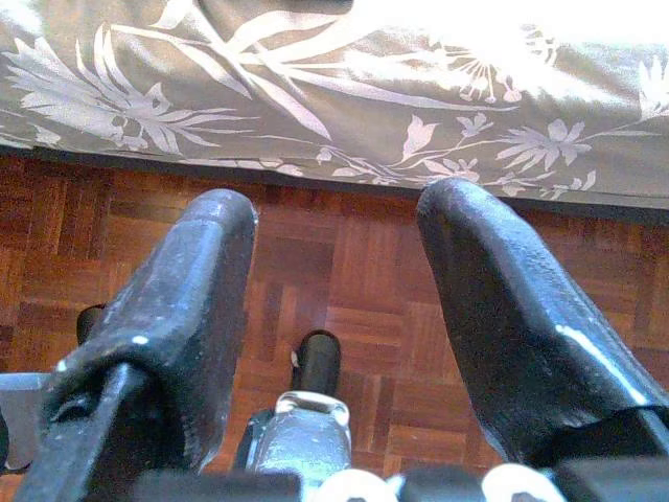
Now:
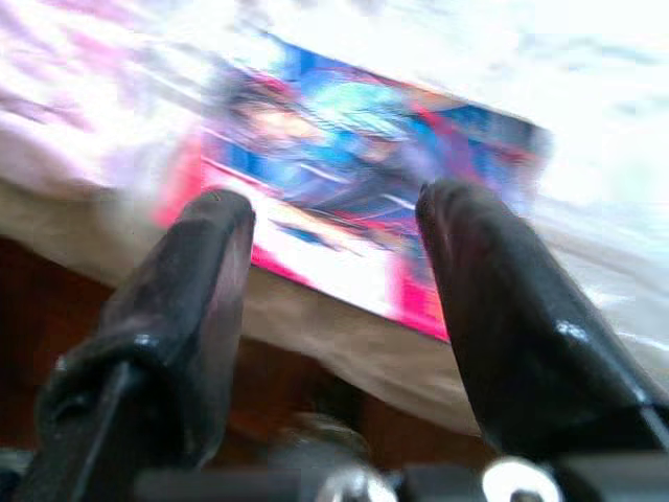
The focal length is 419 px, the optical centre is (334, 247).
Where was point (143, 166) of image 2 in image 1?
out of view
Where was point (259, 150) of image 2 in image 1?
out of view
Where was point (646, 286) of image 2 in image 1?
out of view
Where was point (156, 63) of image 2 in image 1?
out of view
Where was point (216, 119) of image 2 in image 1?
out of view
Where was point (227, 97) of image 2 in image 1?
out of view
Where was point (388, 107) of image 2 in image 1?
out of view
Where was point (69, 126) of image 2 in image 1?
out of view
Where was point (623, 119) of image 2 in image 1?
out of view
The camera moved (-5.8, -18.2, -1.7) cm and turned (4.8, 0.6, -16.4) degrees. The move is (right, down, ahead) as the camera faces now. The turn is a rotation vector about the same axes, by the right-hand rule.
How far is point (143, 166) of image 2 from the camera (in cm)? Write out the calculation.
Match in image 1: out of view, so can't triangulate
Depth ~ 28.1 cm
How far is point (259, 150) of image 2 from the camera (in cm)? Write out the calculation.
Match in image 1: out of view, so can't triangulate
Depth ~ 29.2 cm
